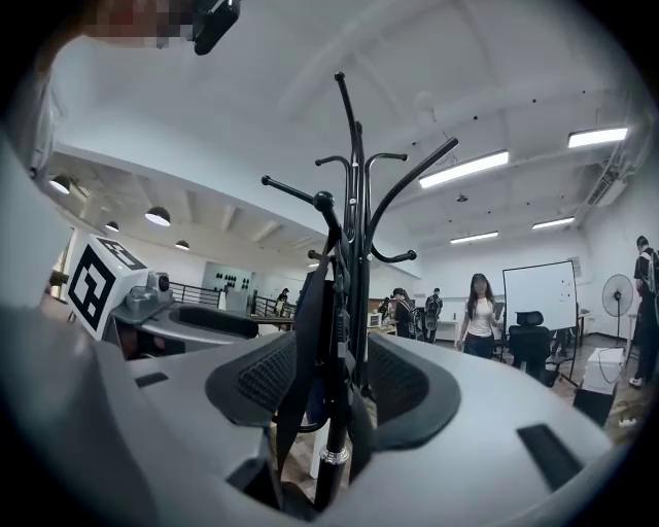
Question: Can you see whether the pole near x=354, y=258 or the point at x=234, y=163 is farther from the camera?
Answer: the point at x=234, y=163

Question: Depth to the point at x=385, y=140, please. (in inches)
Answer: 77.3 in

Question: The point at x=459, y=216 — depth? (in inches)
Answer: 121.2 in

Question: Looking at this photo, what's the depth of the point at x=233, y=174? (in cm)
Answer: 140.4 cm

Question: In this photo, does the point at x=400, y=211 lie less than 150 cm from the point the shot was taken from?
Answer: no

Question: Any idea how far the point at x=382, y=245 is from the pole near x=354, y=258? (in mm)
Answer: 3178 mm

